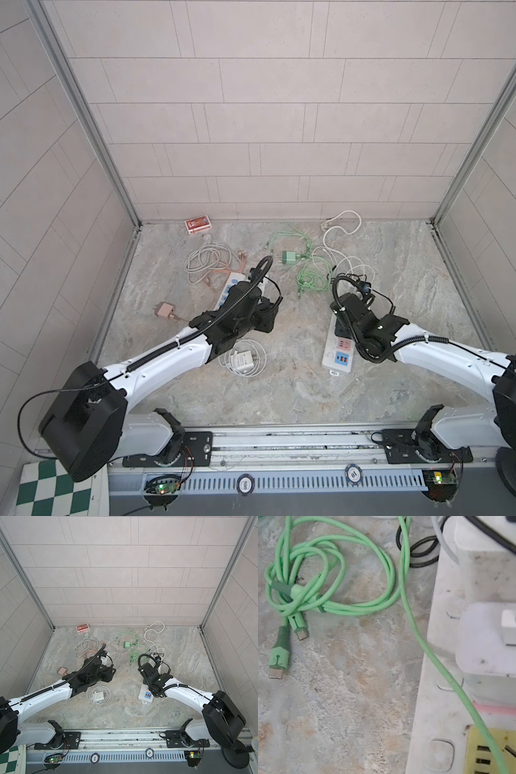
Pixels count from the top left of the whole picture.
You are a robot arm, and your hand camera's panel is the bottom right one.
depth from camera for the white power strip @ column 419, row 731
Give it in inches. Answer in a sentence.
The camera is 5.9 in from the white power strip @ column 419, row 731.
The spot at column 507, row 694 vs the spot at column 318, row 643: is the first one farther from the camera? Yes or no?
no
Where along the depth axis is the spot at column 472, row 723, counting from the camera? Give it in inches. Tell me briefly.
Around 5.5 in.
